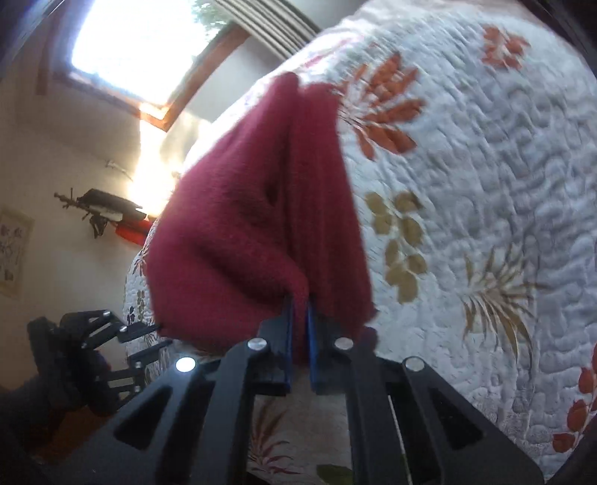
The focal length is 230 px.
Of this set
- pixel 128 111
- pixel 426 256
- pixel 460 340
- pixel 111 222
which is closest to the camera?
pixel 460 340

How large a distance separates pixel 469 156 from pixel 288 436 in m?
0.28

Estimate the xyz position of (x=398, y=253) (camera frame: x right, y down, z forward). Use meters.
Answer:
(0.081, 0.007, 0.177)

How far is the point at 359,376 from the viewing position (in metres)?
0.06

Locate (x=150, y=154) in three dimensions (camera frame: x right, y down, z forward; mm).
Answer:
(-1763, -1072, 2147)

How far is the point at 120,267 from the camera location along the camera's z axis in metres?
2.02

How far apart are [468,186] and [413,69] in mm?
139

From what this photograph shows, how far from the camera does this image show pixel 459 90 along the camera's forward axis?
13.9 centimetres

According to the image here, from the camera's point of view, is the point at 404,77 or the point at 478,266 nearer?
the point at 478,266

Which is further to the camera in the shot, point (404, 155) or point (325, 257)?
point (404, 155)

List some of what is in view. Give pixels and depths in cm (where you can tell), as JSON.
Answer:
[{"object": "quilt", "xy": [466, 168], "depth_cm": 15.0}, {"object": "sunny window", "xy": [149, 49]}, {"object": "red cloth", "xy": [243, 223]}]

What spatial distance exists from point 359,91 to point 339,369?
25.7 cm

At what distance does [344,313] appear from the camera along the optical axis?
14.7 centimetres

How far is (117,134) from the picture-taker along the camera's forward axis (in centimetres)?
174.5

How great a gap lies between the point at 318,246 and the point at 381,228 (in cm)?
6.2

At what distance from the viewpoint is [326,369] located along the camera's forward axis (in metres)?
0.07

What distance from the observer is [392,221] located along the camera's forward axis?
0.18m

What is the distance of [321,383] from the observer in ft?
0.22
